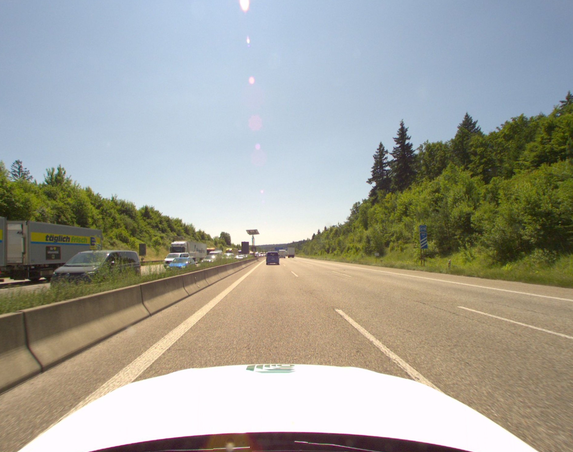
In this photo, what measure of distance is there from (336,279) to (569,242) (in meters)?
15.1

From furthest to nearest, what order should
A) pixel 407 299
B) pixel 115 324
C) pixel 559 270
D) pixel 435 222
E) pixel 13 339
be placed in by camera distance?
pixel 435 222 → pixel 559 270 → pixel 407 299 → pixel 115 324 → pixel 13 339

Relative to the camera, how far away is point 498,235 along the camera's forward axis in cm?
2337

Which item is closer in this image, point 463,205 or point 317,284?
point 317,284

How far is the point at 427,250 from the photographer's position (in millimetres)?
33278

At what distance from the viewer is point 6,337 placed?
3285 millimetres

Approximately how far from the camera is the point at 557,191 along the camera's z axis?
60.0 feet

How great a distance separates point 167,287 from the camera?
8851 millimetres

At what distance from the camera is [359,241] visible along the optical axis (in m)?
74.8

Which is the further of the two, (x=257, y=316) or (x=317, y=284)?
(x=317, y=284)

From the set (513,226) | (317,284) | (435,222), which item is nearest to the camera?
(317,284)

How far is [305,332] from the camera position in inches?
217

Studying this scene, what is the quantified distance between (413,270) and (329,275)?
27.4 feet

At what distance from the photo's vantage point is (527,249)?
22310 millimetres

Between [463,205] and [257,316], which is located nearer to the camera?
[257,316]

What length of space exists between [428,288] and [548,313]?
500cm

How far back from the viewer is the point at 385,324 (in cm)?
615

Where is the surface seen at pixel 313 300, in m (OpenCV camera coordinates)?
(0.82, 2.35, 9.34)

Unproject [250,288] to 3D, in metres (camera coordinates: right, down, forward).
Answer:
(-1.61, 2.70, 12.60)

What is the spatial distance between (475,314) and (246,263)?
100ft

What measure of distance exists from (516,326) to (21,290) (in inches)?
358

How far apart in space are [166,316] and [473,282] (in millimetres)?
14104

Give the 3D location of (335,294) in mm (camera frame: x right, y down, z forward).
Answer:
(1760, 2480, 10852)
